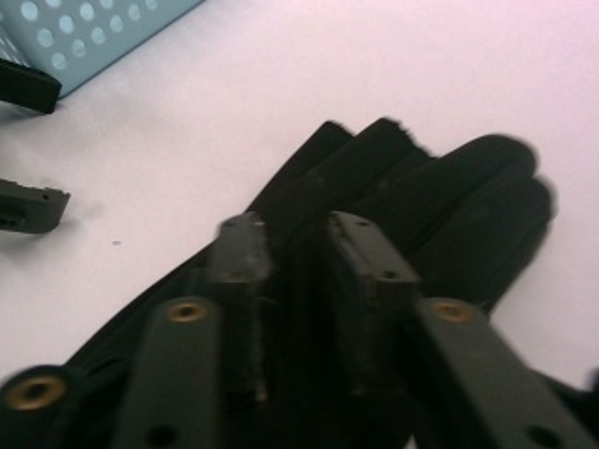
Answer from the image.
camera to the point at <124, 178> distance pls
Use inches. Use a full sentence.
Measured from the camera, the point at <124, 178> is 8.0 in away.
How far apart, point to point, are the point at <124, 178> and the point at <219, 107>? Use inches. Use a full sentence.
From the point at <124, 178> to the point at <219, 107> it is 2.7 in.
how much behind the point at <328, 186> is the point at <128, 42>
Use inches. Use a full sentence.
Seen from the camera, the point at <128, 42> lies further off than the point at <328, 186> by about 3.3 in.
